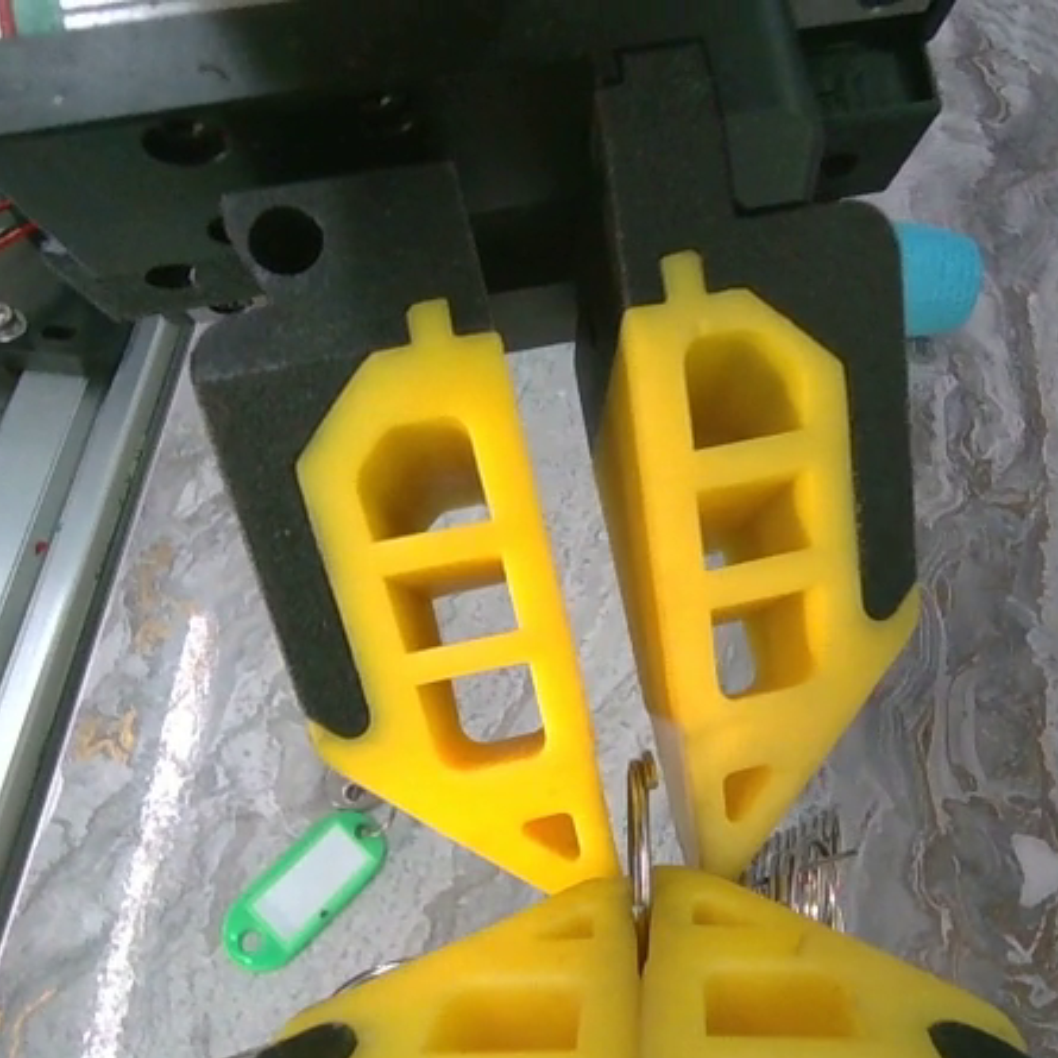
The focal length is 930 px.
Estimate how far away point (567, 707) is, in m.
0.089
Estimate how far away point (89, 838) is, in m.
0.252
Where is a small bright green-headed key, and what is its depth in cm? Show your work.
Location: (315, 885)
Edges: (277, 863), (332, 918)
Size in the image = √((332 − 277)² + (918 − 863)²) = 78 px
Physical size ≈ 2.2 cm
Depth = focal length × physical size ÷ size in the image = 930 × 2.2 ÷ 78 = 26.2 cm
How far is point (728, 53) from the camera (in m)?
0.082
